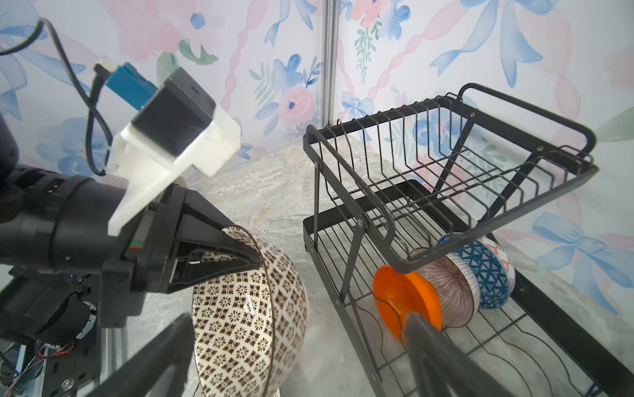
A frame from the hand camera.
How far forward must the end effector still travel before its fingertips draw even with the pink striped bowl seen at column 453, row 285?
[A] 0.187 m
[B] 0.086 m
A

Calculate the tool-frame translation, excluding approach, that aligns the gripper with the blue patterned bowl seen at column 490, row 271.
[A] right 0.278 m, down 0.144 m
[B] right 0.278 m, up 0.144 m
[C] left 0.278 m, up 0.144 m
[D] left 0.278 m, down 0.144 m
A

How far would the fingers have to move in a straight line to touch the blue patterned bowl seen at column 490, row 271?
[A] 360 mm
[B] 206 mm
A

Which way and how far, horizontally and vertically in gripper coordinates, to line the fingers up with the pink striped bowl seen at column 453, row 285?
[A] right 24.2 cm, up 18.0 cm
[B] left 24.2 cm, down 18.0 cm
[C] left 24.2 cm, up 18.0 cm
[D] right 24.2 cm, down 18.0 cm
D

